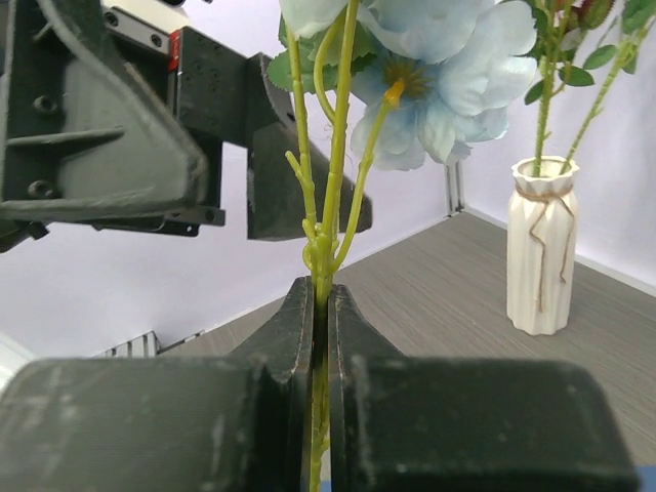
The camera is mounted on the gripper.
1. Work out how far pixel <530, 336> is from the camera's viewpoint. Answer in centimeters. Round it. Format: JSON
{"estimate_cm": 56}
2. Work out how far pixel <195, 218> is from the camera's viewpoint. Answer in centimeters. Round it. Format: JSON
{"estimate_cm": 20}
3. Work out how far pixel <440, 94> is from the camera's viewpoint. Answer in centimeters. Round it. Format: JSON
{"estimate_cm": 12}
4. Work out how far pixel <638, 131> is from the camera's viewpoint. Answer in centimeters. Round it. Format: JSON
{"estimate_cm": 54}
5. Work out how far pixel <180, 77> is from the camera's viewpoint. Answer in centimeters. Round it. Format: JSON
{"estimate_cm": 19}
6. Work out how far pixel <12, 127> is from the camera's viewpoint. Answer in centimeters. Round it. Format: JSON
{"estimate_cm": 13}
